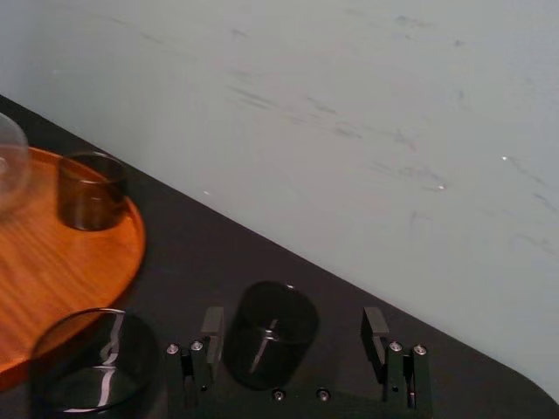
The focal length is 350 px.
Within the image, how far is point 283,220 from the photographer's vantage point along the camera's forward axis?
0.465m

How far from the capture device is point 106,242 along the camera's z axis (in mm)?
351

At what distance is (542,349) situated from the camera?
15.59 inches

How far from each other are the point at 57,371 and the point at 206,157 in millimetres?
316

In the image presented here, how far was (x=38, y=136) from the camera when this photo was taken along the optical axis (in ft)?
1.648

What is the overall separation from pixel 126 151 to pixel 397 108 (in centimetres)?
39.7

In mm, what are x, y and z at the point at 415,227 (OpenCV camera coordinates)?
(158, 15, 404)

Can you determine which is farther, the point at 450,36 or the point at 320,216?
the point at 320,216

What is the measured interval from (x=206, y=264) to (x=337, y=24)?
0.295m

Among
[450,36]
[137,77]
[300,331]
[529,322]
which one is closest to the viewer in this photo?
[300,331]

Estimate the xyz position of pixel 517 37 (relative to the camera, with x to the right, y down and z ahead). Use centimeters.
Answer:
(21.7, -16.3, 31.4)

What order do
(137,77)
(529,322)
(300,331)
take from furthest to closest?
(137,77), (529,322), (300,331)

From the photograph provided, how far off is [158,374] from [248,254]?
19.2cm

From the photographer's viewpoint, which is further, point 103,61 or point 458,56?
point 103,61

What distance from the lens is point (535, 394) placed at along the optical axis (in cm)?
38.0

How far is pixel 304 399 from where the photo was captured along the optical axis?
0.406 feet

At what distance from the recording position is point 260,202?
0.469 metres

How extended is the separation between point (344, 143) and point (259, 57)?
0.143 metres

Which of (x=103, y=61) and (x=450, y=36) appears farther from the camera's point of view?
(x=103, y=61)

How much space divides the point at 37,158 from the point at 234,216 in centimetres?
25.8

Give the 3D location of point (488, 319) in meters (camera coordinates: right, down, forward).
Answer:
(0.248, 0.125, 0.407)

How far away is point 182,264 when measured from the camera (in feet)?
1.210

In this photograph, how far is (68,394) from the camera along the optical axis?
22.1 cm
